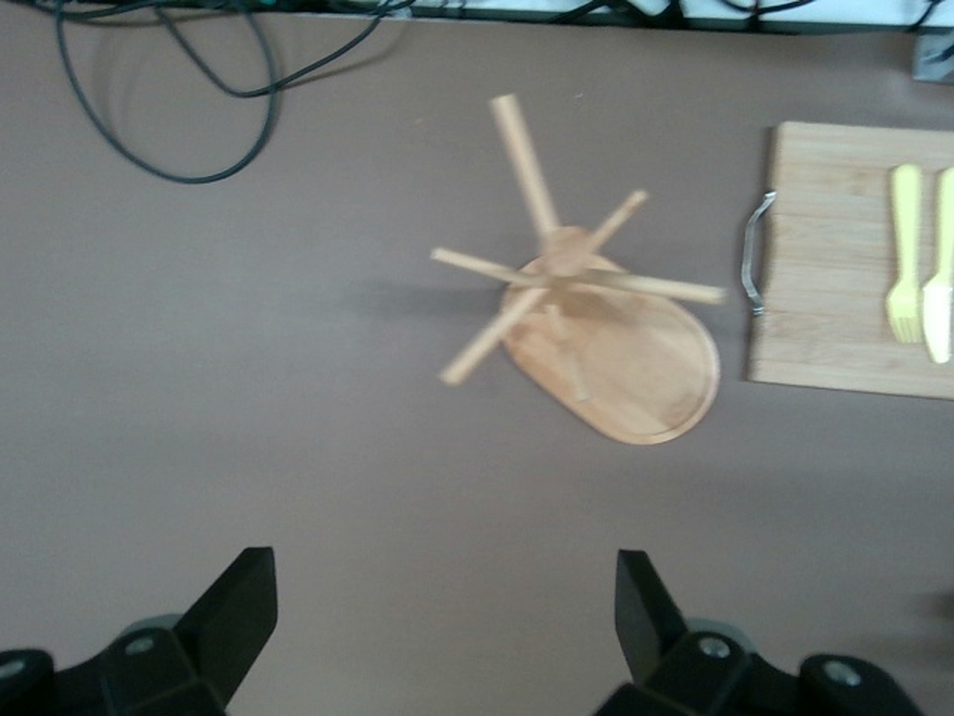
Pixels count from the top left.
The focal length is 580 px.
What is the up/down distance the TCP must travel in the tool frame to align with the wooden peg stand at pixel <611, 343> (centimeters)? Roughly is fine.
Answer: up by 5
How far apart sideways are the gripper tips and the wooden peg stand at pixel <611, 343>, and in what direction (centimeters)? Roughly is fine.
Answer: right by 13
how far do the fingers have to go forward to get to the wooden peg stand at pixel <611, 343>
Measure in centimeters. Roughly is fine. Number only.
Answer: 39
